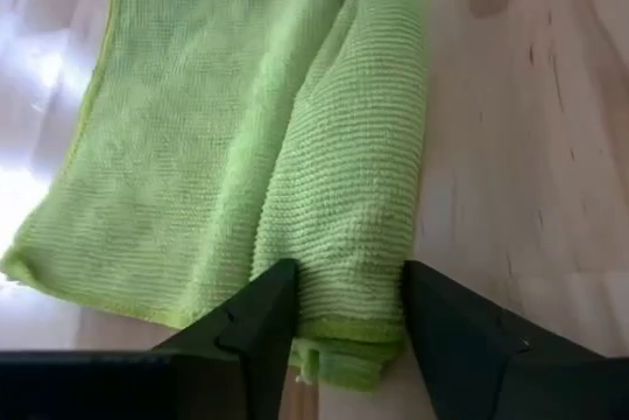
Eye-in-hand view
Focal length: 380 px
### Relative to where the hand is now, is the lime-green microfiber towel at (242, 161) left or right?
left

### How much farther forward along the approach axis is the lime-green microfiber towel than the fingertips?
2.6 cm

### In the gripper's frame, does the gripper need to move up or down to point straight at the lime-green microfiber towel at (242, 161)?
up

